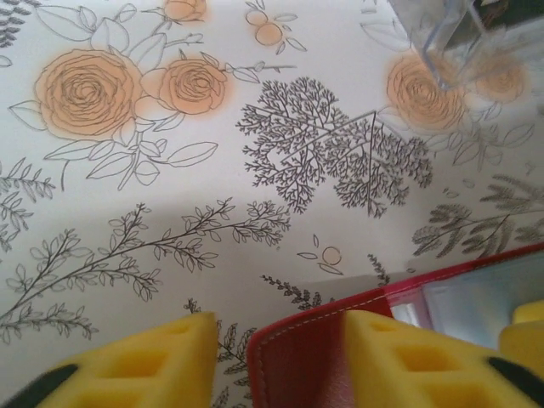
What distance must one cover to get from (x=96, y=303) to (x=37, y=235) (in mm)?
32

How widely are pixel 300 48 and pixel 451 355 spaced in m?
0.13

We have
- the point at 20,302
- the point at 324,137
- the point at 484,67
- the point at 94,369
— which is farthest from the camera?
the point at 484,67

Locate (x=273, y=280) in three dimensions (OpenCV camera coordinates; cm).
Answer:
(-0.1, 2.9, 12.5)

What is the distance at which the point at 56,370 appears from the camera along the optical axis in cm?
6.2

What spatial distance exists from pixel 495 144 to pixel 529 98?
35 millimetres

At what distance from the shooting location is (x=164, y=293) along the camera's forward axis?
4.67 inches

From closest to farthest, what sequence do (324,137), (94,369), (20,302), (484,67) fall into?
(94,369) < (20,302) < (324,137) < (484,67)

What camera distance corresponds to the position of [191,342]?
7.2 centimetres

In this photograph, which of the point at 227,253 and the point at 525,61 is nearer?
the point at 227,253

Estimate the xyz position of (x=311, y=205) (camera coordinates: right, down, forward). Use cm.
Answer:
(1.5, 0.0, 13.4)

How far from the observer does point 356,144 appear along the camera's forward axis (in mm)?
143

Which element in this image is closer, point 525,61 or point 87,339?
point 87,339

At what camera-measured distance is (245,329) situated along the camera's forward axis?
0.12 m

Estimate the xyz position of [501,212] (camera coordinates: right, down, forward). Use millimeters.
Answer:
(100, 3, 145)

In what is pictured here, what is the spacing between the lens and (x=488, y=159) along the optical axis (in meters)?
0.15

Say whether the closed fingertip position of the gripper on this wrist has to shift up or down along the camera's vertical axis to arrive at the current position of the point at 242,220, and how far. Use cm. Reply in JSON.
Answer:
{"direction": "up", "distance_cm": 2.8}

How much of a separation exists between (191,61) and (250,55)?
2.6 centimetres

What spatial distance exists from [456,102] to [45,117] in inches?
6.97

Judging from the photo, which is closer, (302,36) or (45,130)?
(45,130)

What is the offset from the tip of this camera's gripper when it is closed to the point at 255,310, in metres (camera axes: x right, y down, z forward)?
(-0.009, 0.005, 0.028)

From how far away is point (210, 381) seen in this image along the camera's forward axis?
0.282ft

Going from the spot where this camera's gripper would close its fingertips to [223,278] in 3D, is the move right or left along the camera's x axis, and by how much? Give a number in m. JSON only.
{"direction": "left", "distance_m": 0.021}

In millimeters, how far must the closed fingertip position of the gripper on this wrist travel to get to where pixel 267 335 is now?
29

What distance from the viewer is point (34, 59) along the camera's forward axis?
131 mm

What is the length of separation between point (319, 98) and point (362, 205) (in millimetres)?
51

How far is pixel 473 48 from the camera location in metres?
0.16
